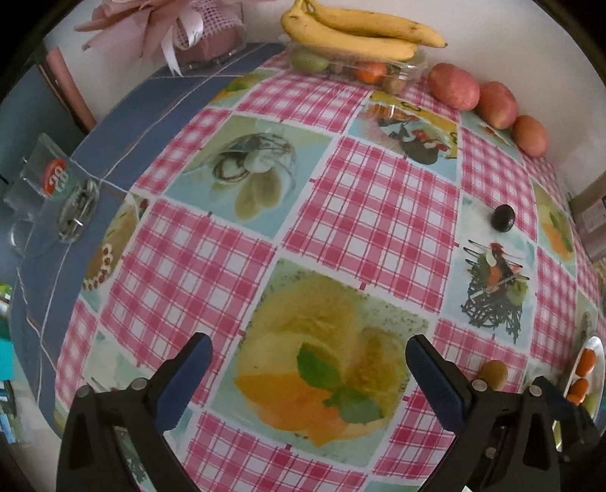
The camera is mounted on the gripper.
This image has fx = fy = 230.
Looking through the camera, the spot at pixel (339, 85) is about 221 millimetres away.
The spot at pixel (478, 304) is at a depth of 147 millimetres.
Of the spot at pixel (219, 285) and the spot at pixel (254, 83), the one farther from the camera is the spot at pixel (254, 83).
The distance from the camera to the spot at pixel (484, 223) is 168 millimetres.
